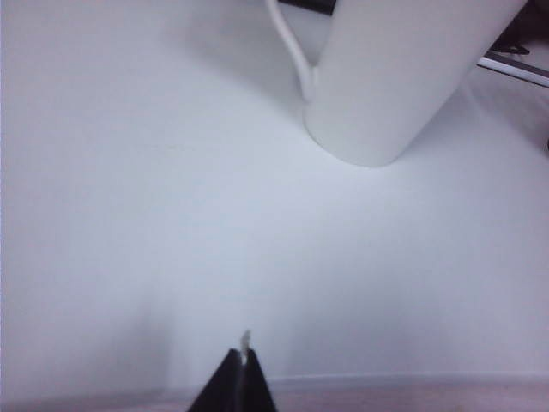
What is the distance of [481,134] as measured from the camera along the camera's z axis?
0.302m

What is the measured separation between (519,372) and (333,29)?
0.187 m

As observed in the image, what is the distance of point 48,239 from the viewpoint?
0.153 metres

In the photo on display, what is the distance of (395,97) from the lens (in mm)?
198

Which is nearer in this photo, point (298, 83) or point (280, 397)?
point (280, 397)

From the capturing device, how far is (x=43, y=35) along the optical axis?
22.7cm

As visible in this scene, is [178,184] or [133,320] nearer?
[133,320]

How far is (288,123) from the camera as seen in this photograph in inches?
9.56

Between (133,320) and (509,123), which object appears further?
(509,123)

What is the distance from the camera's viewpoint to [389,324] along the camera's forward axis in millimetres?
173

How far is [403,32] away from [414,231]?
0.333 feet

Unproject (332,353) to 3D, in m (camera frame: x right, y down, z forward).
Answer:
(0.020, 0.059, 0.158)

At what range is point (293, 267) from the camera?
17.8cm

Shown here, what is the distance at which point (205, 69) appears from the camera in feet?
0.832

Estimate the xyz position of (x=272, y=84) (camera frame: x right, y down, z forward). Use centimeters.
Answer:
(-0.6, -8.3, 26.4)

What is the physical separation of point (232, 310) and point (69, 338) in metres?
0.058

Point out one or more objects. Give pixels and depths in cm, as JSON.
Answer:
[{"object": "white cup", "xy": [395, 77], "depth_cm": 19.0}]

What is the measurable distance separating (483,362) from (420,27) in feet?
0.494
